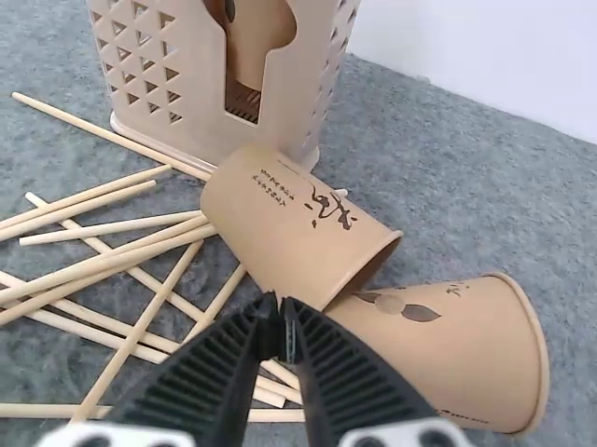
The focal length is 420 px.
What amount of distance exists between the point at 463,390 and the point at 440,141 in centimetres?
21.5

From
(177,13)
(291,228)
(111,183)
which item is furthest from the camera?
(111,183)

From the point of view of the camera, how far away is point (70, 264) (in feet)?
0.71

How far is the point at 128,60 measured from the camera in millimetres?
243

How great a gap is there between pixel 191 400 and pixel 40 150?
232 mm

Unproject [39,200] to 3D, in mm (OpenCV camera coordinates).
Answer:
(-148, -13, 233)

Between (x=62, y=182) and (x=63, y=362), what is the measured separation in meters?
0.11

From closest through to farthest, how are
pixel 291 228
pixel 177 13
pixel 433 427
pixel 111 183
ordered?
pixel 433 427 < pixel 291 228 < pixel 177 13 < pixel 111 183

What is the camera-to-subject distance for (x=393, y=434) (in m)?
0.07

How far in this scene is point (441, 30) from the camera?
15.22 inches

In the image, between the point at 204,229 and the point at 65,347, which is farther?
the point at 204,229

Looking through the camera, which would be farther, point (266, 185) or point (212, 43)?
point (212, 43)

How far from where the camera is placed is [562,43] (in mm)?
362

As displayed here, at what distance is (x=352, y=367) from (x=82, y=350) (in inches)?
6.06

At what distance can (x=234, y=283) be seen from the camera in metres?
0.23

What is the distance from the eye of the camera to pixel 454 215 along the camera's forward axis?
0.952 ft

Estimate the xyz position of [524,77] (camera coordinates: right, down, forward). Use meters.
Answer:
(0.201, -0.136, 0.391)

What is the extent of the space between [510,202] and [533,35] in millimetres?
165

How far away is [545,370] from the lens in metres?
0.17

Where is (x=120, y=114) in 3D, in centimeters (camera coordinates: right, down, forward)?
(-12.1, -7.2, 27.4)

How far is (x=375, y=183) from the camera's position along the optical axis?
29.2 cm

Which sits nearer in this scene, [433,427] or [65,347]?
[433,427]

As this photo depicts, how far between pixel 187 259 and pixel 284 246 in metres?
0.07
